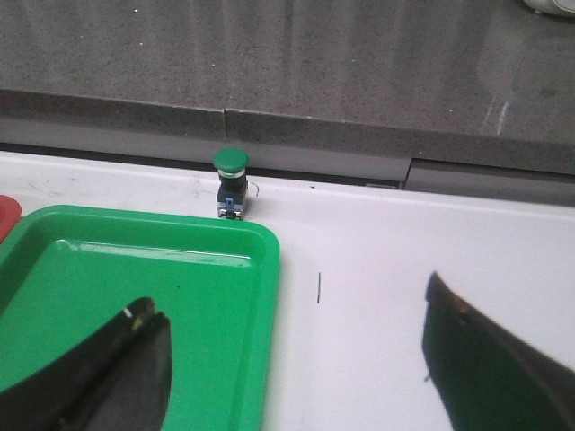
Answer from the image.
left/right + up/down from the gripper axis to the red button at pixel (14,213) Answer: The in-plane displacement from the gripper axis to the red button at pixel (14,213) amounts to 11.0 inches to the left and 3.8 inches down.
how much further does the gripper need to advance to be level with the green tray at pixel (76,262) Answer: 11.7 inches or so.
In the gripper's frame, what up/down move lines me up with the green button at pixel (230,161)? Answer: Move the gripper 1.9 inches down.
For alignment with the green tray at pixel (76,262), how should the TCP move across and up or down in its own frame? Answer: You'd move 8.4 inches to the left and 5.5 inches down.
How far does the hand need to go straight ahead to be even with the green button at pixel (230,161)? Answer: Approx. 13.9 inches.
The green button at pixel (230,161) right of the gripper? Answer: No.
